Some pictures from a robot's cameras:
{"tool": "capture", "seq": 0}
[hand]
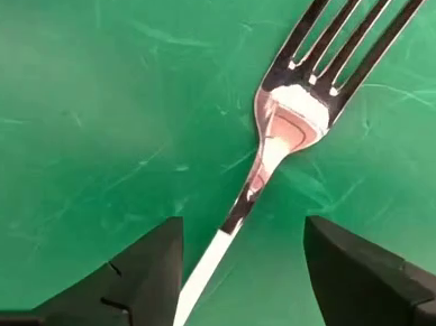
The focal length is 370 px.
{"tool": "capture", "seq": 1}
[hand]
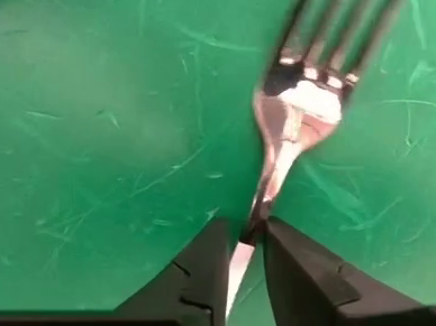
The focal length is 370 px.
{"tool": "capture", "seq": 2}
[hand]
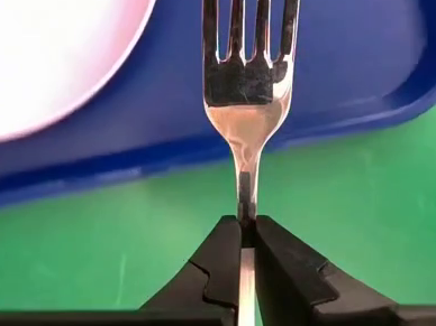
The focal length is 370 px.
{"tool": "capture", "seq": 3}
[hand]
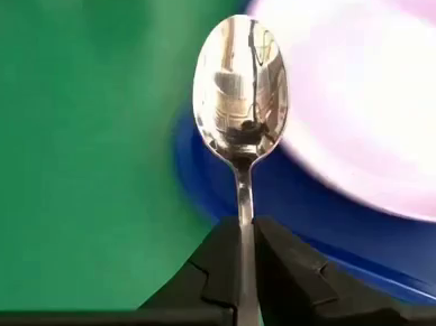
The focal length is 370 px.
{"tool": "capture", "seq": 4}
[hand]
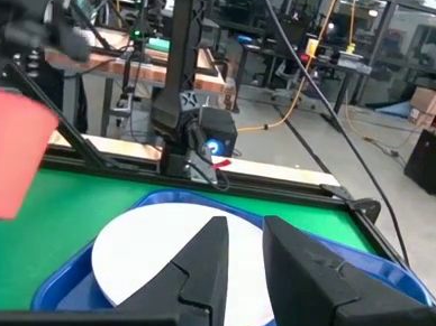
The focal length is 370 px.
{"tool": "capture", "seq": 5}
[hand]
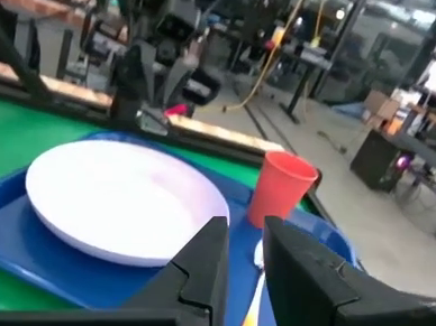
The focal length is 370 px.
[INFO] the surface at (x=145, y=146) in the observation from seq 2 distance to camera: 27cm
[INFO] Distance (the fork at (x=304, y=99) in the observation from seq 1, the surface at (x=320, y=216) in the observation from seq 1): 4cm
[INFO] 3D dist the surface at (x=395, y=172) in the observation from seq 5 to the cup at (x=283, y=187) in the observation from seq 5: 336cm
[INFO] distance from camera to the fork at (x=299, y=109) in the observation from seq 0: 11cm
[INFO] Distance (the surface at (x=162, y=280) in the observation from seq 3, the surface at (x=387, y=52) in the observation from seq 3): 25cm
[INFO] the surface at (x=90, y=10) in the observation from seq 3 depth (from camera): 31cm
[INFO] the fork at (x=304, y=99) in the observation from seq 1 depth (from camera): 10cm
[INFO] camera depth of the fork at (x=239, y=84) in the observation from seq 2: 10cm
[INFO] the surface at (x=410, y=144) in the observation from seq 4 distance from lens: 448cm
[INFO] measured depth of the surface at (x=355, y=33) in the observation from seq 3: 31cm
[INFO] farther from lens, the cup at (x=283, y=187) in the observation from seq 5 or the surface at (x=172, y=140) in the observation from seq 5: the surface at (x=172, y=140) in the observation from seq 5
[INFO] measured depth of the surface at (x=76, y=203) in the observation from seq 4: 57cm
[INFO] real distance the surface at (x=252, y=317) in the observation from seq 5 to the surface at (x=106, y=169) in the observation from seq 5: 28cm
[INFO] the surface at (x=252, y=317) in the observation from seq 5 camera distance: 39cm
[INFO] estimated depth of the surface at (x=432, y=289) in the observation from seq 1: 12cm
